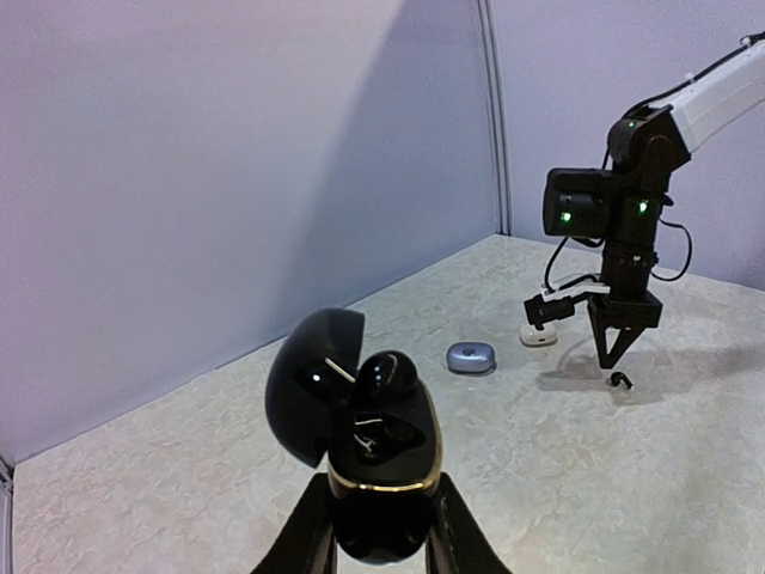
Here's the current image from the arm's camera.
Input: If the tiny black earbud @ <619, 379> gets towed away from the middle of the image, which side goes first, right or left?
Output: right
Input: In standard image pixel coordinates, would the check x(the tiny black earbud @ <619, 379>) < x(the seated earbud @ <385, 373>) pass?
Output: no
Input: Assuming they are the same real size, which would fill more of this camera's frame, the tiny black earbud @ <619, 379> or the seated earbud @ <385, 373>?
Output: the seated earbud
